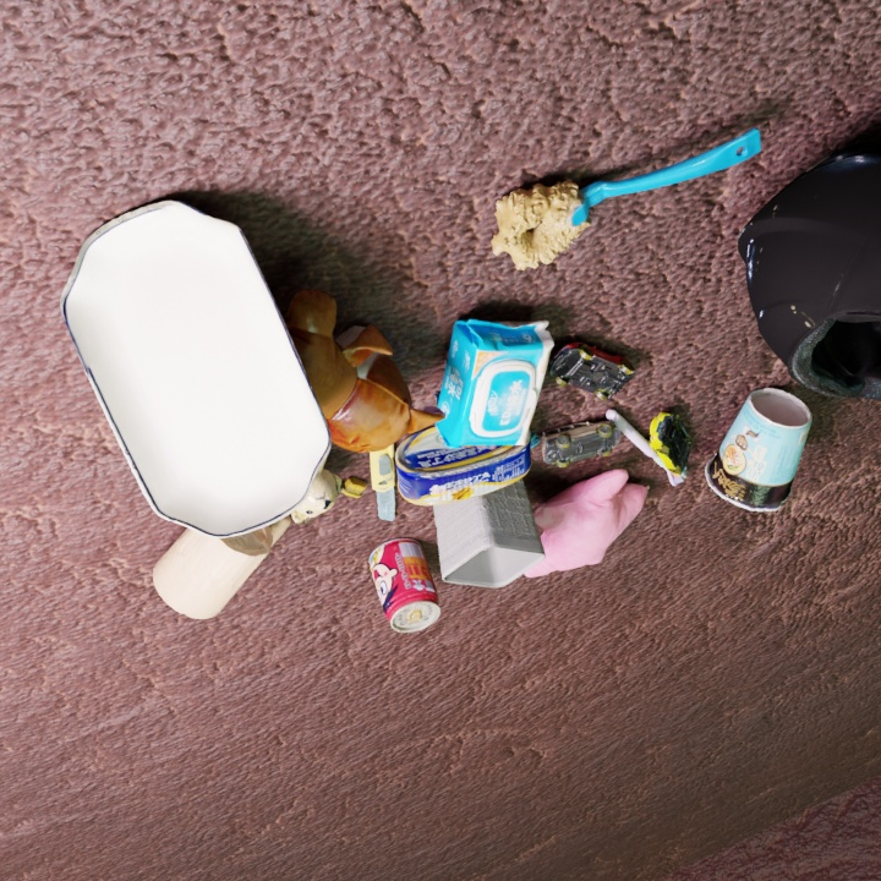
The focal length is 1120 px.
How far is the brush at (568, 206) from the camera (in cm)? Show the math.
Edge pixels: (495, 217), (761, 149)
True size across the line of sight ≈ 24.2 cm
Size in pixels = √((761 - 495)² + (217 - 149)²) = 275 px
Depth = focal length · true size / size in pixels = 1120 · 24.2 / 275 = 98.6 cm
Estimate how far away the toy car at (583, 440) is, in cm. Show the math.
Edge pixels: (538, 459), (619, 435)
True size across the line of sight ≈ 9.5 cm
Size in pixels = √((619 - 538)² + (459 - 435)²) = 84 px
Depth = focal length · true size / size in pixels = 1120 · 9.5 / 84 = 126.7 cm
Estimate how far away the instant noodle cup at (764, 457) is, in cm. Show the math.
Edge pixels: (797, 397), (732, 504)
True size across the line of sight ≈ 15.1 cm
Size in pixels = √((797 - 732)² + (504 - 397)²) = 125 px
Depth = focal length · true size / size in pixels = 1120 · 15.1 / 125 = 135.3 cm
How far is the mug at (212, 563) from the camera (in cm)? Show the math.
Edge pixels: (287, 518), (200, 619)
True size across the line of sight ≈ 14.0 cm
Size in pixels = √((287 - 200)² + (619 - 518)²) = 133 px
Depth = focal length · true size / size in pixels = 1120 · 14.0 / 133 = 117.9 cm
